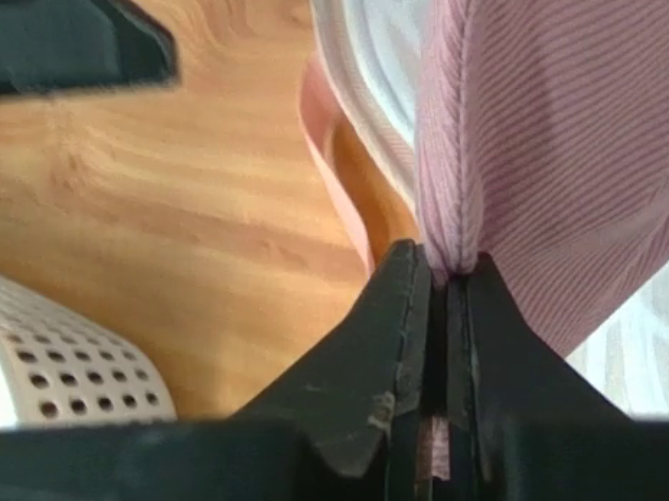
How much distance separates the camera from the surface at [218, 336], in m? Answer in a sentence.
The z-distance from the camera to the surface at [218, 336] is 0.388 metres.
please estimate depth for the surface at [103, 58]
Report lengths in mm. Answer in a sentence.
Measured from the camera, the surface at [103, 58] is 218 millimetres away.
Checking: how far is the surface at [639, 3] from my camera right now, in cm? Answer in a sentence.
The camera is separated from the surface at [639, 3] by 14.2 centimetres.
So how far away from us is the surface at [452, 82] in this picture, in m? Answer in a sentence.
The z-distance from the camera to the surface at [452, 82] is 0.133 metres.
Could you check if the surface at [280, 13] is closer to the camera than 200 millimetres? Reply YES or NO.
NO
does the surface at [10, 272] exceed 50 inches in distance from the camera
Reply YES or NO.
NO
